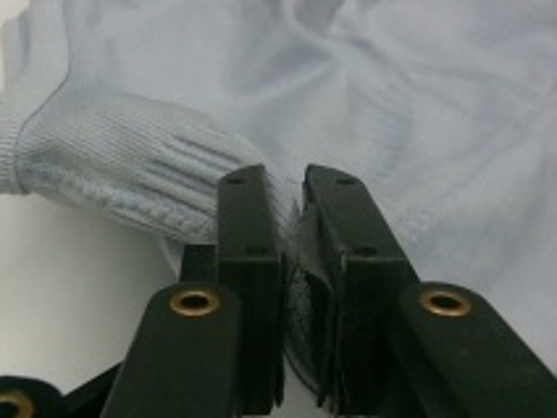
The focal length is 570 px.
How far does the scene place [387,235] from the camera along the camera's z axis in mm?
89

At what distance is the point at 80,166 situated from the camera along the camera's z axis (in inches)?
4.84

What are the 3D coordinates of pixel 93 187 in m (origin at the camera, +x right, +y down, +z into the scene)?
(-0.040, -0.004, 0.120)

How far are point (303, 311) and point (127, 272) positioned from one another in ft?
0.388

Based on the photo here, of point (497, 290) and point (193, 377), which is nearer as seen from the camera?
point (193, 377)

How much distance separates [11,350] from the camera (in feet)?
0.587

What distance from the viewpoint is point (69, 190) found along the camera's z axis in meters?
0.124

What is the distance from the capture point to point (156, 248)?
0.676 feet

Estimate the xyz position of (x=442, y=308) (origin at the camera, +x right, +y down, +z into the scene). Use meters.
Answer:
(0.022, 0.014, 0.079)

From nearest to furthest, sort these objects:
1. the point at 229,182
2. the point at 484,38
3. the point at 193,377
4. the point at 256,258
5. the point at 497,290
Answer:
the point at 193,377, the point at 256,258, the point at 229,182, the point at 497,290, the point at 484,38

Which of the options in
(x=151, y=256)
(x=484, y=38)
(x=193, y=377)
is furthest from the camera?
(x=484, y=38)

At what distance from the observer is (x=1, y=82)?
0.260 meters

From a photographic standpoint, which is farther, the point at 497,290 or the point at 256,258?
the point at 497,290

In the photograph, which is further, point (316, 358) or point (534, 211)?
point (534, 211)

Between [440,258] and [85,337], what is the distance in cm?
11.6

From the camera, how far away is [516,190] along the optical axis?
7.81 inches

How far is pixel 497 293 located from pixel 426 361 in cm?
12.3

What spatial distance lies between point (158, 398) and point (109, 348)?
0.433 ft

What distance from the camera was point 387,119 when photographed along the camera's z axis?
0.212m

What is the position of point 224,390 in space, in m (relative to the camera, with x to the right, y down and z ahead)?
(-0.006, 0.020, 0.061)

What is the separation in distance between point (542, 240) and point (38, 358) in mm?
170

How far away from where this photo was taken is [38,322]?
7.31 inches
